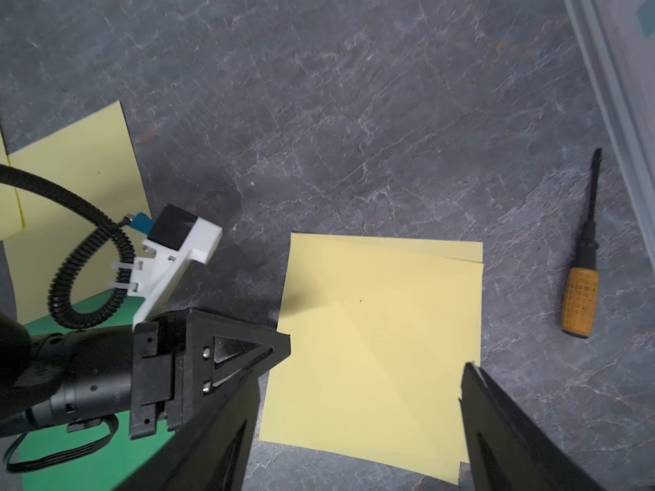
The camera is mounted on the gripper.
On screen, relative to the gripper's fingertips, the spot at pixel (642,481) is lower.
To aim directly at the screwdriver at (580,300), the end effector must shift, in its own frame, down.
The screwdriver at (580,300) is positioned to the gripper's right.
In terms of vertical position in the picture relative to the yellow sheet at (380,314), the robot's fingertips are further down.
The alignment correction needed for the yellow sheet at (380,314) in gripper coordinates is 2.4 centimeters to the right and 9.8 centimeters down.
